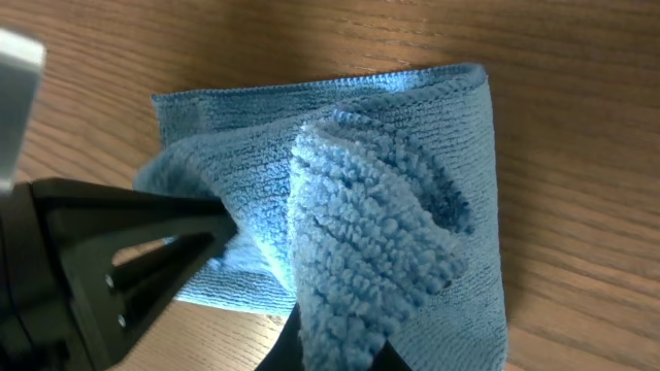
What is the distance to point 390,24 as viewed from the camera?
0.488 ft

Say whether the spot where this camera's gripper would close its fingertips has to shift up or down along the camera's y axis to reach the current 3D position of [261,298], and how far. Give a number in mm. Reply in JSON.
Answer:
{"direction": "down", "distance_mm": 28}

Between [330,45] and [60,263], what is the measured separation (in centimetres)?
13.5

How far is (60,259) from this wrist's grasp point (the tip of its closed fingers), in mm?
81

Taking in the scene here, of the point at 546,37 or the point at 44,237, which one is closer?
the point at 44,237

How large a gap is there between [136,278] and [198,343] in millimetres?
88

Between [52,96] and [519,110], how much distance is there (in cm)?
28.4

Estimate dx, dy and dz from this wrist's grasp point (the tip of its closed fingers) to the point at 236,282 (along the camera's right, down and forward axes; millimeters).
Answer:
(-50, 20, 92)

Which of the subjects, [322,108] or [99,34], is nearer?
[322,108]

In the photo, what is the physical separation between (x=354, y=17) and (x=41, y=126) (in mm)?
232

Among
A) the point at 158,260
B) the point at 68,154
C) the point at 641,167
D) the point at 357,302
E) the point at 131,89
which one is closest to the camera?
the point at 357,302

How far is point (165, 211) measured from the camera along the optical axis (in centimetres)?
14.0

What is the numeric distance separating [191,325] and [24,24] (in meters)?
0.232

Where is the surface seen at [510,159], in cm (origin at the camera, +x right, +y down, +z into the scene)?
(7.8, -1.0, 14.1)

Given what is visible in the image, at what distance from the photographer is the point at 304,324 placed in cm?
6.7

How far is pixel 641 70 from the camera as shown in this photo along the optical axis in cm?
12.2

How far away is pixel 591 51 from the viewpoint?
12.6 cm

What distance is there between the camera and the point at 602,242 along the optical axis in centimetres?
13.4

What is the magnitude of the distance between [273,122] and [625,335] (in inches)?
7.05

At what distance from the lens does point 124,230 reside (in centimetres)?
11.9

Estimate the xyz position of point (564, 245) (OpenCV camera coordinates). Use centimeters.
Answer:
(9.9, 2.6, 13.8)

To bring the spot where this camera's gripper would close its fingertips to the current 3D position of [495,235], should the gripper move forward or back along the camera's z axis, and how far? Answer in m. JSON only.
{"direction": "forward", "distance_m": 0.045}

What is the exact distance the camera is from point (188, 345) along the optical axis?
218 millimetres

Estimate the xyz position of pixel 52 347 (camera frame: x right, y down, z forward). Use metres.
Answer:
(-0.086, 0.051, 0.104)

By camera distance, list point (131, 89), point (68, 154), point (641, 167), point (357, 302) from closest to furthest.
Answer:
point (357, 302)
point (641, 167)
point (131, 89)
point (68, 154)

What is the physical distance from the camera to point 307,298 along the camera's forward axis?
2.93 inches

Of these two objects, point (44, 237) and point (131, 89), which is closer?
point (44, 237)
